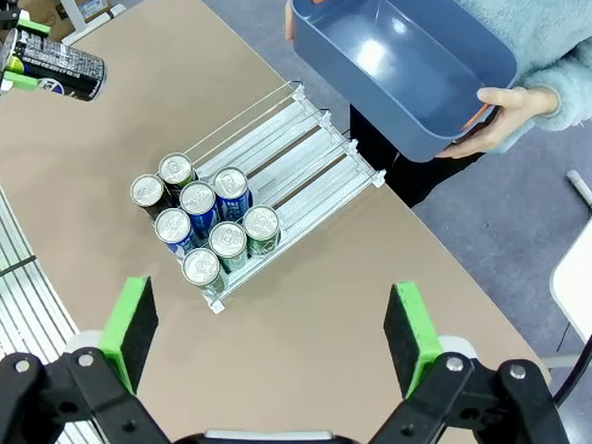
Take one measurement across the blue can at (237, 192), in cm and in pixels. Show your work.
True size ≈ 4.5 cm
Edges: (218, 197), (249, 190)
Size in the image = √((249 − 218)² + (197 − 190)²) = 32 px
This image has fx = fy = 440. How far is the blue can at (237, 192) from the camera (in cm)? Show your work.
Distance from the camera = focal length × true size / size in the image = 440 × 4.5 / 32 = 61.9 cm
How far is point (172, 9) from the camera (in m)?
0.95
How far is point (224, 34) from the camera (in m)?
0.92
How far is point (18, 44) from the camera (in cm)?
36.8
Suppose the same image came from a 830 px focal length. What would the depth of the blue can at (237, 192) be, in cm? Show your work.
Distance from the camera = focal length × true size / size in the image = 830 × 4.5 / 32 = 116.7 cm
